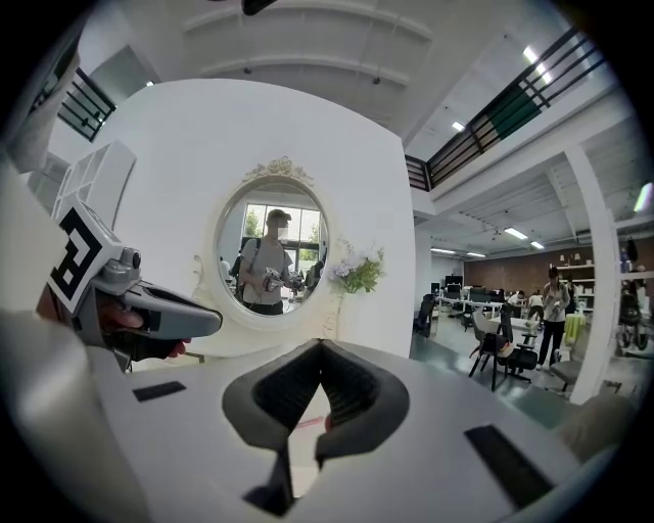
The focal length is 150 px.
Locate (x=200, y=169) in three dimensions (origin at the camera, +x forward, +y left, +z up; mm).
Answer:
(520, 553, 434)

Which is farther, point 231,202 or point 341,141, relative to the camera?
point 341,141

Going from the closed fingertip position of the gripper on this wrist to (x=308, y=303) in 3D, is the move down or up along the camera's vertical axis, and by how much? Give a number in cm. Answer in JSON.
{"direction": "down", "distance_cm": 9.4}

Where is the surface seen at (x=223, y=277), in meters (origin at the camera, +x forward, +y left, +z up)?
(0.545, 0.394, -0.049)

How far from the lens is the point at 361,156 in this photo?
2.236 ft

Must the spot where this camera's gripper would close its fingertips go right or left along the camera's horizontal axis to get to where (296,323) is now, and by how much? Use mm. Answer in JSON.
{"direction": "left", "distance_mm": 92}

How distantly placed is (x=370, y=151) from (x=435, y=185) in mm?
2890

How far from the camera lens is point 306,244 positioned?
2.025ft

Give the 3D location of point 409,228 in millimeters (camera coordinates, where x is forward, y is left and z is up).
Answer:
(714, -435, 186)

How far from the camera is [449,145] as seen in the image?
2.095 metres

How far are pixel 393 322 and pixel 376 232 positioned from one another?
41.4cm

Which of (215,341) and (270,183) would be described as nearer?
(215,341)

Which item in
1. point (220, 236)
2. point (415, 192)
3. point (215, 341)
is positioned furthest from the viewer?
point (415, 192)

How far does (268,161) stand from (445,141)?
12.397ft

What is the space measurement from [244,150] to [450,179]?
3.163m

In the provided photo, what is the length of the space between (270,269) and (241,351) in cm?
31.6

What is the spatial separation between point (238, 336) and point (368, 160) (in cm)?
99.9

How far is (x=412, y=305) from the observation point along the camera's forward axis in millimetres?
679

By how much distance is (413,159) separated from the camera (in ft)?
8.564

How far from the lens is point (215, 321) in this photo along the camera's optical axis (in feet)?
0.461

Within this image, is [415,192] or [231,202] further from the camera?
[415,192]

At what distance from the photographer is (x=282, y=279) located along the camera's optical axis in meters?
0.593

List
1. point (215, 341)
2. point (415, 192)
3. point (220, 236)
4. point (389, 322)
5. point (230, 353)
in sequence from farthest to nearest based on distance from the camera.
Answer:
point (415, 192) > point (389, 322) > point (220, 236) > point (215, 341) > point (230, 353)

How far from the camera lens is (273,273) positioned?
0.589 m

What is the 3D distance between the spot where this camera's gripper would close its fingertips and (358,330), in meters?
0.529

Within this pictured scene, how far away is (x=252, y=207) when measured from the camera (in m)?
0.591

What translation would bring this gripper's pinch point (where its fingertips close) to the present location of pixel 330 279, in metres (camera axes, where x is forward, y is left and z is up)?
(0.480, -0.034, -0.002)
